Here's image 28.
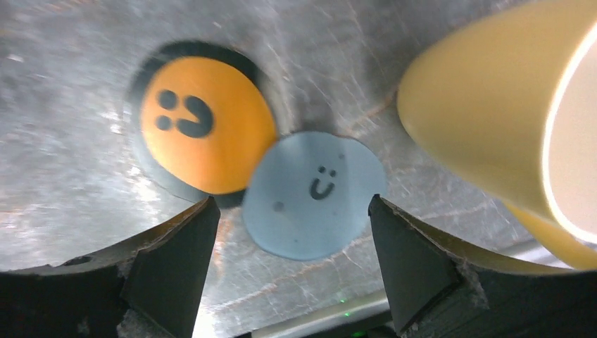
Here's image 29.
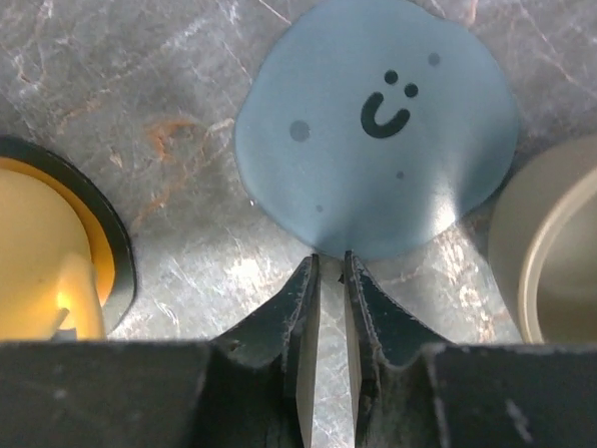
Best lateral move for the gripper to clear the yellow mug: right.
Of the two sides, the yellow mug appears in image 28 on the right.
